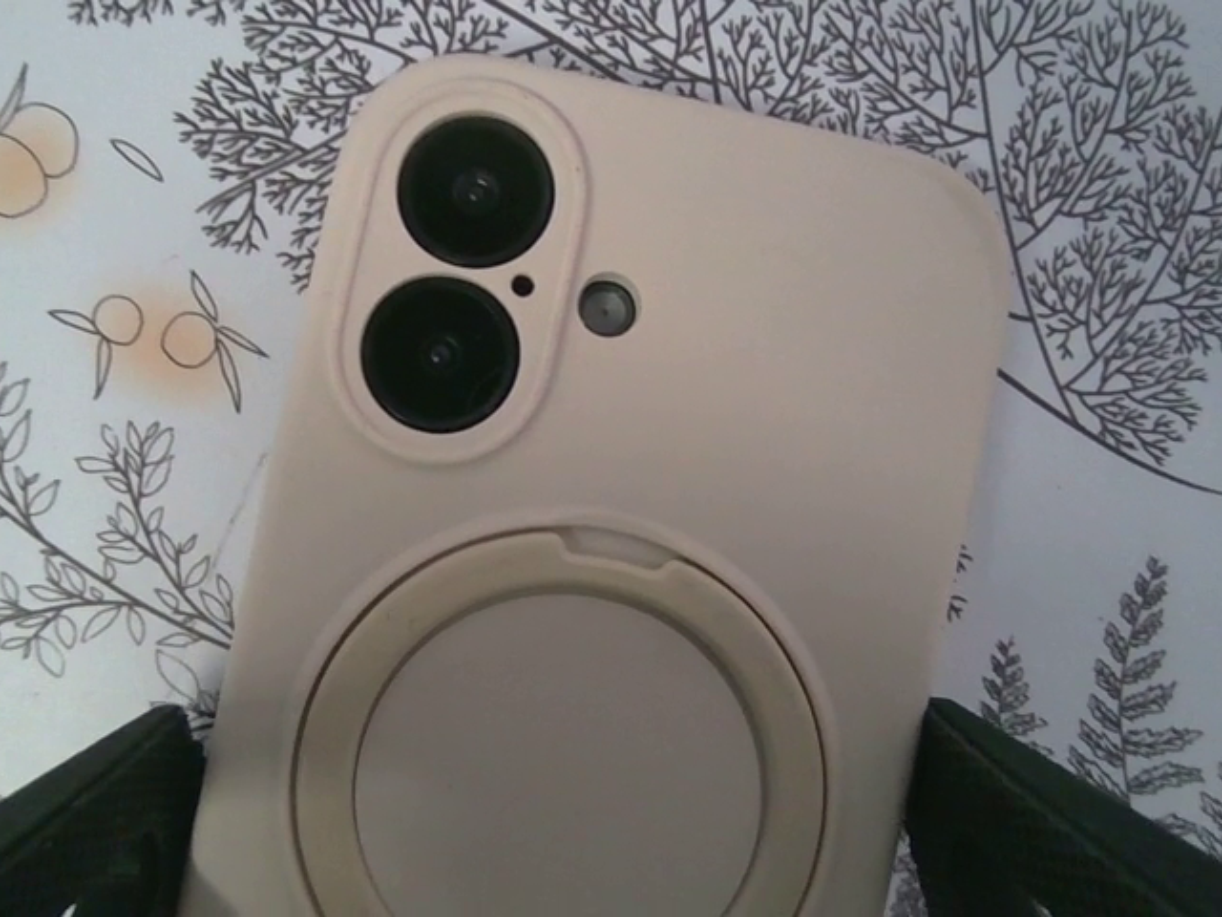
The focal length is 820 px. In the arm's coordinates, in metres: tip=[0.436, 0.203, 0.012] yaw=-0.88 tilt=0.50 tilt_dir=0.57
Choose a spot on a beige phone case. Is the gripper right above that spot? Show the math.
Beige phone case: pixel (592, 602)
Spot straight below the gripper: (560, 757)
Error right in the image ~ 0.003 m
Error up in the image ~ 0.018 m
Image right, in the arm's axes = (cos(yaw), sin(yaw)) = (cos(-0.88), sin(-0.88)) = (0.637, -0.771)
Image up, in the arm's axes = (-sin(yaw), cos(yaw)) = (0.771, 0.637)
Move = error right * image right + error up * image up = 0.003 * (0.637, -0.771) + 0.018 * (0.771, 0.637) = (0.016, 0.009) m
Goal = tip + move = (0.436, 0.203) + (0.016, 0.009) = (0.452, 0.212) m
Length of the move = sqrt(0.016**2 + 0.009**2) = 0.018 m
Lined up (within 0.02 m)? 0.018 < 0.02, so yes
